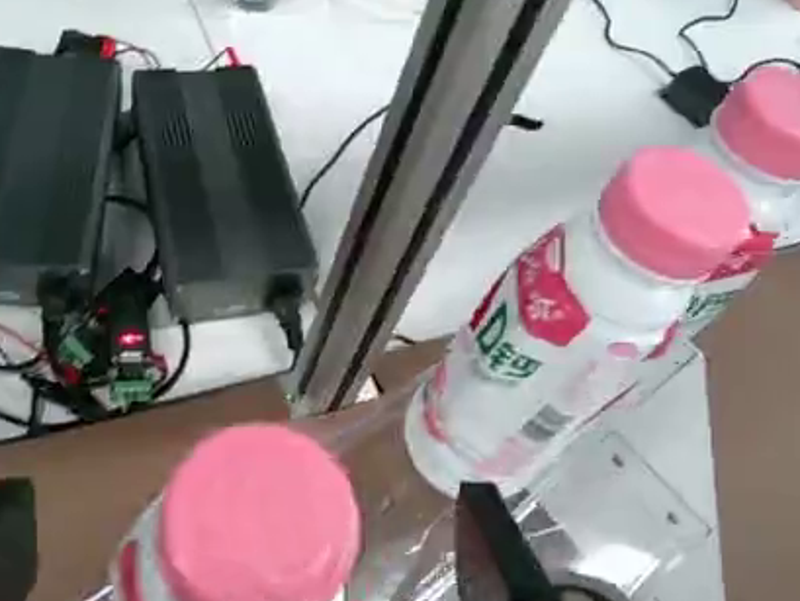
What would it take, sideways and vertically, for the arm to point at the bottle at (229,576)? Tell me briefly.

Go 3 millimetres left and 7 millimetres down.

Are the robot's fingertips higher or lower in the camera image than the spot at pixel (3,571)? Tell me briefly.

In the camera image, the robot's fingertips appear higher than the spot at pixel (3,571).

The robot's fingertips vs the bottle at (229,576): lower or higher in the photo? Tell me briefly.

In the photo, the robot's fingertips appear higher than the bottle at (229,576).

